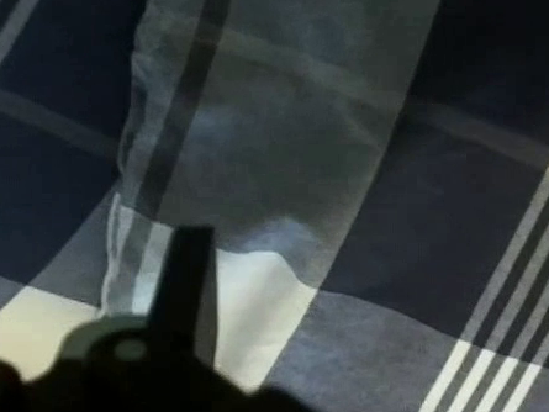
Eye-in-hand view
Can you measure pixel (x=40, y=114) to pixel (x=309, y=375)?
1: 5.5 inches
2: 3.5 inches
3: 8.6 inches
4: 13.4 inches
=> 1
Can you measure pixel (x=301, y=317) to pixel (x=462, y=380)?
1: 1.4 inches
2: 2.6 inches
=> 2
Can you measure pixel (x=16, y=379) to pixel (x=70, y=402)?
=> 0.3 inches.
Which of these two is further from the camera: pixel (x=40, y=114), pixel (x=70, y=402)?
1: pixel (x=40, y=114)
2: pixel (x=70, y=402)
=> 1
